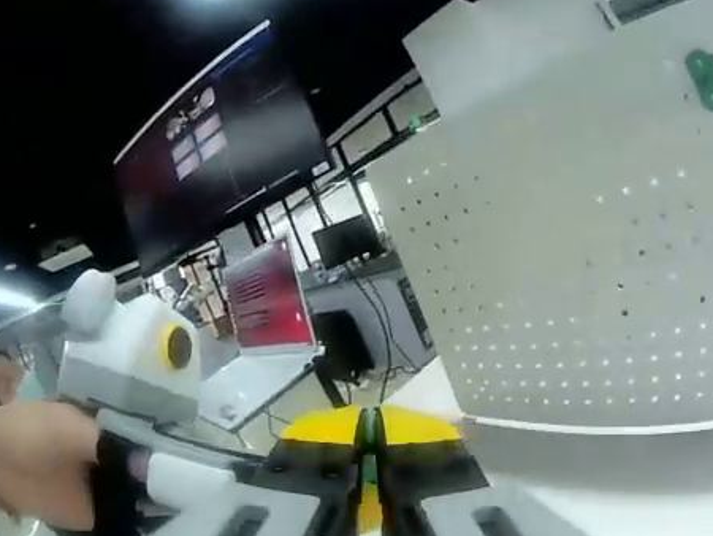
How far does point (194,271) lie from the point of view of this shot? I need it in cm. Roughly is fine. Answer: Around 481 cm
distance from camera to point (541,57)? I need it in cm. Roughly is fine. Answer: Around 193 cm
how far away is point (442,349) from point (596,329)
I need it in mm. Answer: Around 203 mm
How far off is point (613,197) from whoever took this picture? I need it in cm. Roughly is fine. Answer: Around 20 cm
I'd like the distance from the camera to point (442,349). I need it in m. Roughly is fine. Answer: Around 0.41 m
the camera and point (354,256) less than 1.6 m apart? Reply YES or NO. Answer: NO
